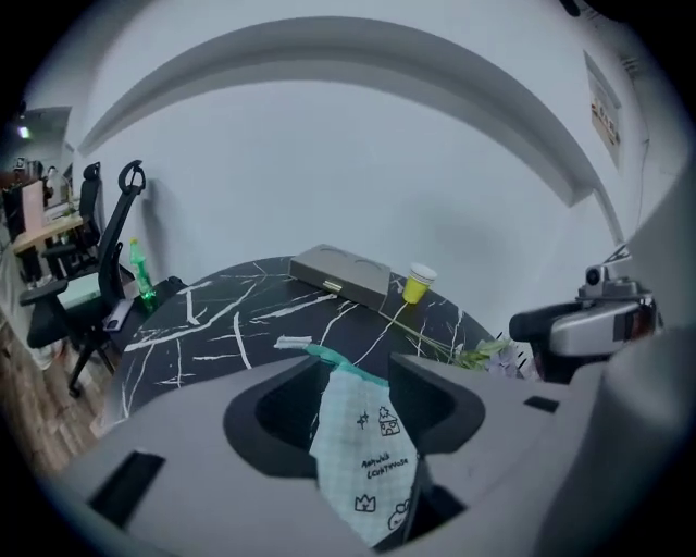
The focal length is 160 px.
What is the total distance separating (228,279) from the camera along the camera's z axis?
31.7cm

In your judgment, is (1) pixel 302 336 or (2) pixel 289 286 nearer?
(1) pixel 302 336

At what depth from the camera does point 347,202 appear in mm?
508

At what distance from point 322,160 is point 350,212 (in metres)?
0.195

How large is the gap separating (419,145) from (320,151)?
1.031 feet

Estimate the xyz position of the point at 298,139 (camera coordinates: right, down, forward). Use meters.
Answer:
(-0.168, -0.449, 0.430)

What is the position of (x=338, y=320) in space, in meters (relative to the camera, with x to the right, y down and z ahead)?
(-0.022, 0.083, 0.311)

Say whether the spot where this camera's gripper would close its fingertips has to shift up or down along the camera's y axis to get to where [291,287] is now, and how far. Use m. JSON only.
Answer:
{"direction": "up", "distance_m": 0.030}

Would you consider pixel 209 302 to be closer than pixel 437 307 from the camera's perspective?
Yes

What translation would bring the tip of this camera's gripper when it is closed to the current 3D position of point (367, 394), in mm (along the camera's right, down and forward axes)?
(8, 56, 24)

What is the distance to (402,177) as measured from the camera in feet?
1.510

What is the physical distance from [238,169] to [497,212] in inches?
38.25

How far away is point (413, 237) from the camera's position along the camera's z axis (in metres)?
0.537

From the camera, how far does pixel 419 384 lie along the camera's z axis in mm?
63

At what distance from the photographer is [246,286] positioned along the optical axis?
31.5 centimetres

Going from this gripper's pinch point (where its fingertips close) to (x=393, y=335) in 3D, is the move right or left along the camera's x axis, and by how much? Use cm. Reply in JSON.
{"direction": "right", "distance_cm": 7.8}

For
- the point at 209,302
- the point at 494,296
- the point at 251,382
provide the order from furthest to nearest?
the point at 494,296 > the point at 209,302 > the point at 251,382

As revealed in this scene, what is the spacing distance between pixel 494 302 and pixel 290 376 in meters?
0.892

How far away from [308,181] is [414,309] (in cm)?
51.4

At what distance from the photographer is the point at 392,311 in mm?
384

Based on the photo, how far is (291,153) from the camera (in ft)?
1.480

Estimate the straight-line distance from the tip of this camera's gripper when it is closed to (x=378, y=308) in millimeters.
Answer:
257

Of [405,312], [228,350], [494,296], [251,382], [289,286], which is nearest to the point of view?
[251,382]

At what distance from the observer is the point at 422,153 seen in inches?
16.58

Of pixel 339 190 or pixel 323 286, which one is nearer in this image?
pixel 323 286

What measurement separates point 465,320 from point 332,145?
691 mm

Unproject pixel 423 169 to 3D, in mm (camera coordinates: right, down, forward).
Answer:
(233, -344, 441)
